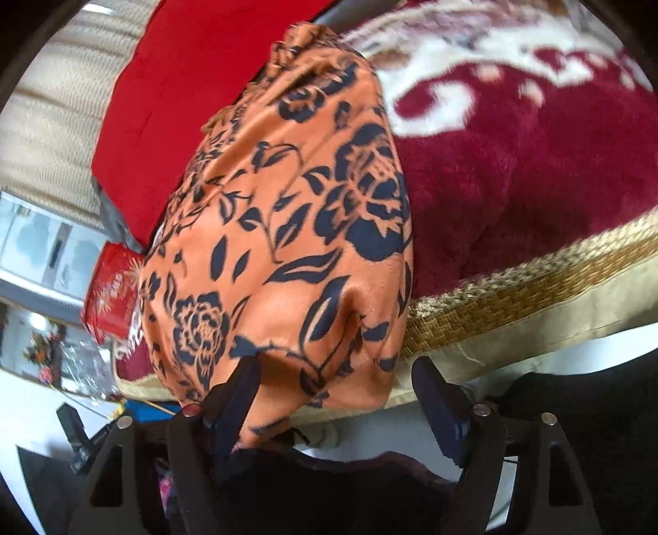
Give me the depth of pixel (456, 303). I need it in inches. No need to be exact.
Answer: 5 inches from the camera.
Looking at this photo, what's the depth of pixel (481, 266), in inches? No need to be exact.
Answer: Depth: 4 inches.
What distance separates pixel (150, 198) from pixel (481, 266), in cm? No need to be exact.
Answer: Straight line: 95 centimetres.
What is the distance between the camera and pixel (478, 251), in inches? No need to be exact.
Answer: It's 4 inches away.
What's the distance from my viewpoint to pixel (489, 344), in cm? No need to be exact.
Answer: Depth: 14 centimetres.
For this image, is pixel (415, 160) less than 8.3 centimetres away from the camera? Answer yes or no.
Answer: no
